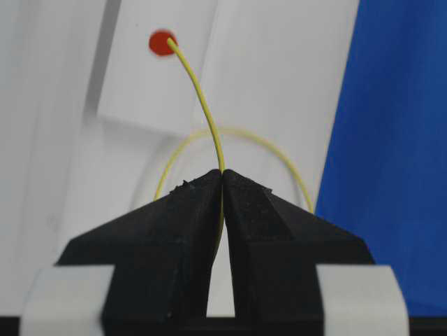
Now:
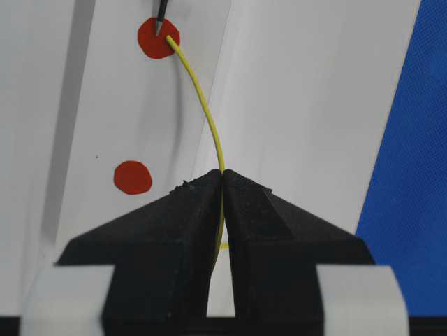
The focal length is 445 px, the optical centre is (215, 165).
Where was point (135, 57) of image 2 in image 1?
out of view
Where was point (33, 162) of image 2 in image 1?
[83, 51]
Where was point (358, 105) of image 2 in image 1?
[324, 21]
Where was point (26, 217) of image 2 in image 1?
[74, 95]
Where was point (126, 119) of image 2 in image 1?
[156, 10]
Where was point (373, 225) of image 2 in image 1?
[342, 117]
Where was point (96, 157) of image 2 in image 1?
[133, 37]
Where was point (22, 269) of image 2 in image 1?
[68, 138]
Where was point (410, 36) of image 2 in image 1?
out of view
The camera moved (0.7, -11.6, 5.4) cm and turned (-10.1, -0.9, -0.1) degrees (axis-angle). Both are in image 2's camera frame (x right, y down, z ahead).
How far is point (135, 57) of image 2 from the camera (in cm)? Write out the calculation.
Same point in image 1: out of view, so can't triangulate
Estimated depth ~ 18.3 cm
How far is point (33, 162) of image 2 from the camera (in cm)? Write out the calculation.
Same point in image 1: (83, 51)
Lens distortion: small
With the camera's turn undone = (83, 51) rotated by (10.1, 0.9, 0.1) degrees = (83, -37)
Parallax in y = -37 - 162 = -199 px
Pixels from centre = -37 - 165 = -202 px
Depth = (focal length * move down - pixels from centre * move ahead) / parallax = (445 * (-11.6) - (-202) * 5.4) / (-199) = (-5162 - (-1090.8)) / (-199) = -4071.2 / (-199) = 20.5 cm
